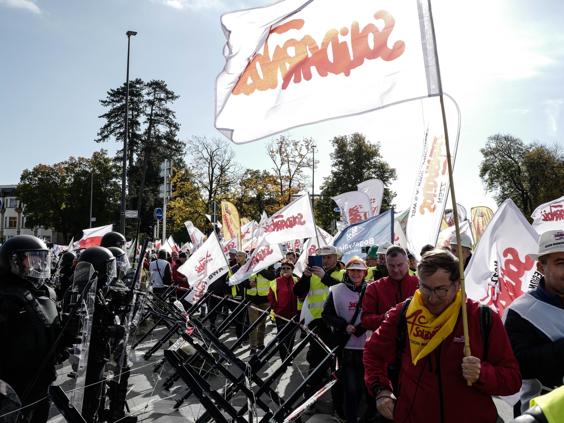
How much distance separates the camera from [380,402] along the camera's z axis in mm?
2857

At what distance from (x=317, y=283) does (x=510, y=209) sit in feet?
10.0

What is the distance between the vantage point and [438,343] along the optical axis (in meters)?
2.68

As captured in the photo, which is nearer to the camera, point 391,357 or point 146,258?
point 391,357

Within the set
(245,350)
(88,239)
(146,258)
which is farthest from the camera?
(146,258)

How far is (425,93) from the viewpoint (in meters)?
3.22

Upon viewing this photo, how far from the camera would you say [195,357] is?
5467 mm

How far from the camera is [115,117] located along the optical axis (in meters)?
42.2

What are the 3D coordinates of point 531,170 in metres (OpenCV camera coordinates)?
(28.27, -4.61, 50.65)

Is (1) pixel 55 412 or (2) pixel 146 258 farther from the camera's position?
(2) pixel 146 258

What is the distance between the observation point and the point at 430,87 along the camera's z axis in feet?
10.1

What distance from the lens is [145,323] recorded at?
36.6 ft

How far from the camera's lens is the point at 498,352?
2598 mm

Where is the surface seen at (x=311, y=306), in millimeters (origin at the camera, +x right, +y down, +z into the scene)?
(433, 1373, 6627)

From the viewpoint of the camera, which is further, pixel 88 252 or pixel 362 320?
pixel 88 252

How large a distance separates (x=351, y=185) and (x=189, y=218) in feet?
74.2

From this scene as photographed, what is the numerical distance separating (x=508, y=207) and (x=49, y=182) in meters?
74.3

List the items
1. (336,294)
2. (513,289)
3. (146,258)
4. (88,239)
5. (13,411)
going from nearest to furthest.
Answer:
1. (13,411)
2. (513,289)
3. (336,294)
4. (88,239)
5. (146,258)

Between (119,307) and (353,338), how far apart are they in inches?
116

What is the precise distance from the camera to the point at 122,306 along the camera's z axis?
19.5ft

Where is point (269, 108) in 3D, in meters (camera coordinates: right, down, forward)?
(-0.11, -0.87, 3.88)

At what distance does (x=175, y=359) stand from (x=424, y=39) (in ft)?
9.17

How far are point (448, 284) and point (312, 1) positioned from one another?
8.09ft
